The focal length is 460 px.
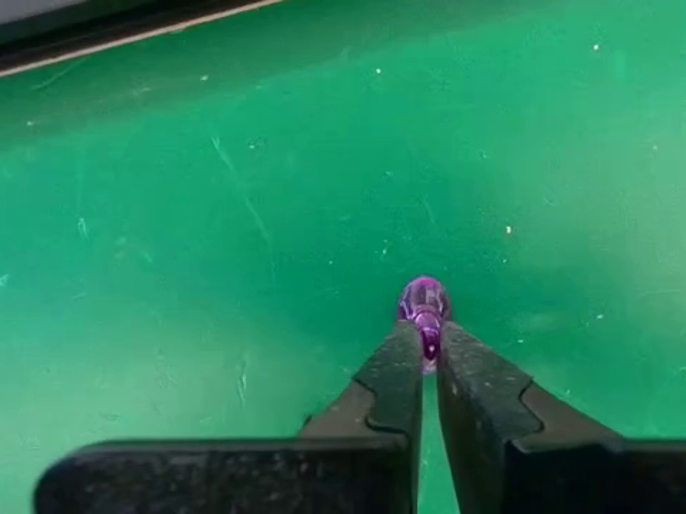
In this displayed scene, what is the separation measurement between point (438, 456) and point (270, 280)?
6.4 centimetres

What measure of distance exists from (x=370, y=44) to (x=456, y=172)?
0.036 metres

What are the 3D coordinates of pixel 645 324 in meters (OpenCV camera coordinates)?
(0.076, 0.017, 0.109)

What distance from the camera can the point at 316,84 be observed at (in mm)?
110

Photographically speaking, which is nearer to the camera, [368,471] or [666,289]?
[368,471]

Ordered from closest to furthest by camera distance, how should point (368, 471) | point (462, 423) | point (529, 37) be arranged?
point (368, 471) → point (462, 423) → point (529, 37)

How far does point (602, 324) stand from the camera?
0.362ft

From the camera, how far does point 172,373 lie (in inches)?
4.92

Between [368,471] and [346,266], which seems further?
[346,266]

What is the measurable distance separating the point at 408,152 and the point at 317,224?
0.028 meters

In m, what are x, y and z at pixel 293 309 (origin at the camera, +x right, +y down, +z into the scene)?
(-0.012, 0.013, 0.119)

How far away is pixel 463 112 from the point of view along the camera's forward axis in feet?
0.352

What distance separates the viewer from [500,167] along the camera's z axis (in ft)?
0.355

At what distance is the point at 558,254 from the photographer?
4.30 inches

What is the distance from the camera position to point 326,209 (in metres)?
0.114

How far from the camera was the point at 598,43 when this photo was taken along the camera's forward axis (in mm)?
102

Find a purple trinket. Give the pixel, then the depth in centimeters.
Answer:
[422, 304], 11.2 centimeters

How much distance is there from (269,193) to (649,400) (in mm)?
110
